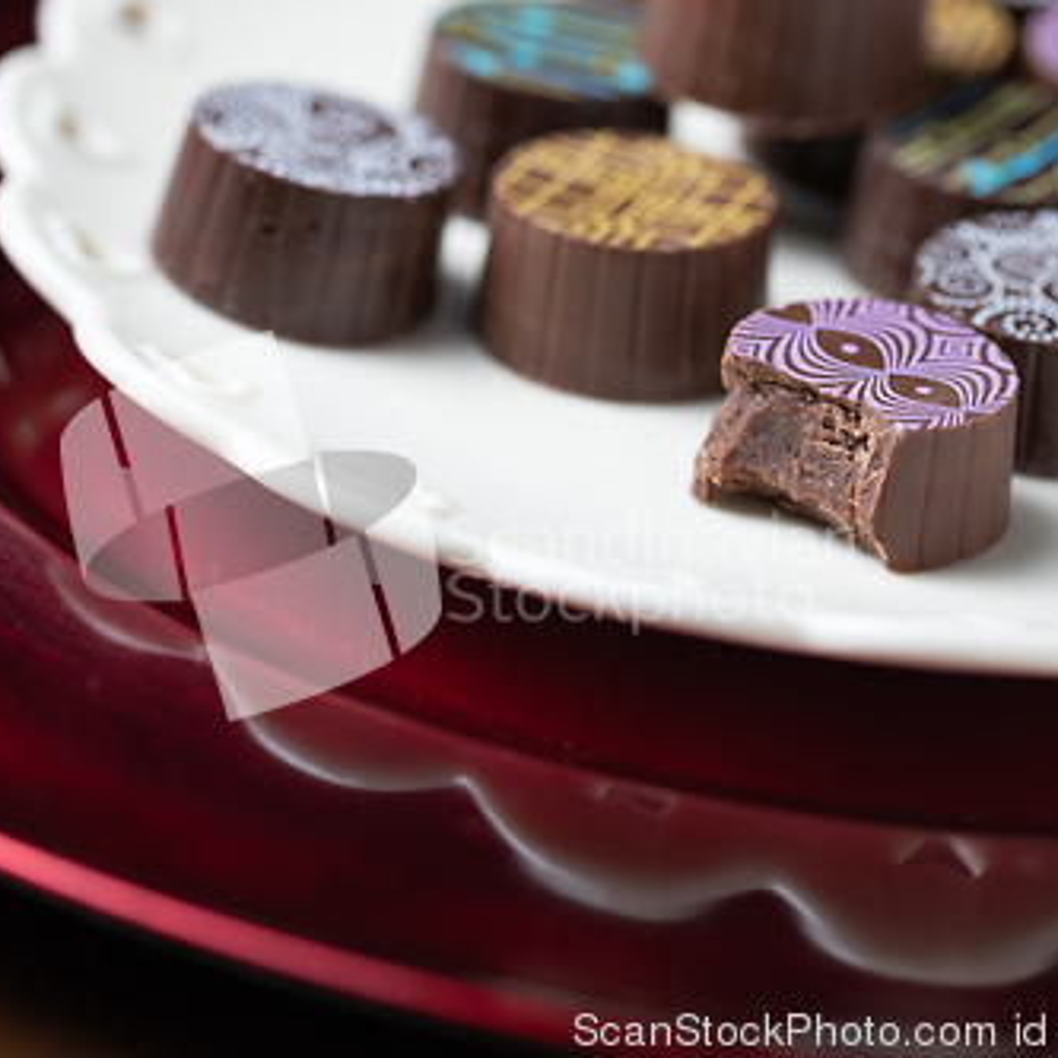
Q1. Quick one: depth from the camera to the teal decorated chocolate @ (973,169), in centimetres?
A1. 27.4 centimetres

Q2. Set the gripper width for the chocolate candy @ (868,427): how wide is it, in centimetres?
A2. 2.7 centimetres

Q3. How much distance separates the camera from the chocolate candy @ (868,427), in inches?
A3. 8.8 inches

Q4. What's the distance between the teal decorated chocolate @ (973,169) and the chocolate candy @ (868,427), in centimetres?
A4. 6.2 centimetres

